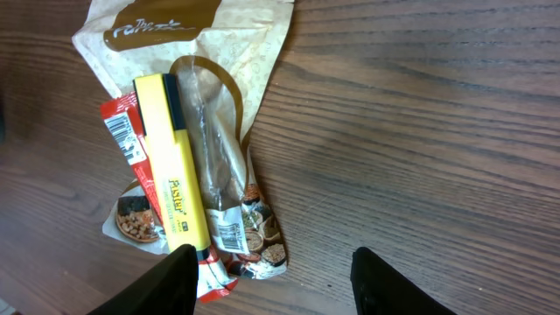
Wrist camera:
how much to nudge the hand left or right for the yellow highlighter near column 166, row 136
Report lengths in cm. left by 6.4 cm
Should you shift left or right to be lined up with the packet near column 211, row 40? left
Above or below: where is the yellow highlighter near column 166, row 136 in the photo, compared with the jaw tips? above
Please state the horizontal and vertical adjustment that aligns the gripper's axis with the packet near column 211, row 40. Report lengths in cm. left by 3.6 cm; up by 6.4 cm
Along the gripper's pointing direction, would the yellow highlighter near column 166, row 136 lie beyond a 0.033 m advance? yep
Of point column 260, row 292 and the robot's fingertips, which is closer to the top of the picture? the robot's fingertips
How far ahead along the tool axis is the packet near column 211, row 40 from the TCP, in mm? 93 mm
